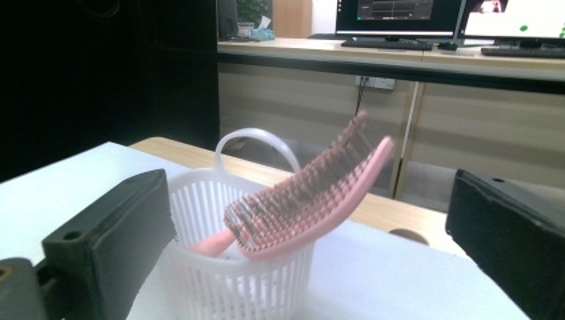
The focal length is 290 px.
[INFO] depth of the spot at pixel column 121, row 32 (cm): 138.8
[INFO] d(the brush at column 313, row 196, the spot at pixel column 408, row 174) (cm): 145.7
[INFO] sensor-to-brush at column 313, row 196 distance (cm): 15.6
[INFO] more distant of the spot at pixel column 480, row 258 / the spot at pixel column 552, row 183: spot at pixel column 552, row 183
